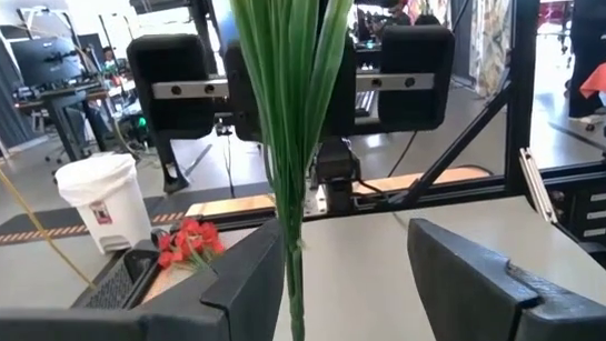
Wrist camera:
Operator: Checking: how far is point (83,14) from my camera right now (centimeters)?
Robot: 449.8 cm.
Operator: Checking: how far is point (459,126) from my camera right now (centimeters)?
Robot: 329.8 cm.
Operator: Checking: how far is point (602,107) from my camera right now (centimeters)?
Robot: 298.1 cm.
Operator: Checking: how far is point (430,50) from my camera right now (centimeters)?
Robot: 21.0 cm.
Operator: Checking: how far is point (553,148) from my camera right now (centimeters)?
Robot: 272.5 cm.
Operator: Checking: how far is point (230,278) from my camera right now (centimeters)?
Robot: 6.9 cm.
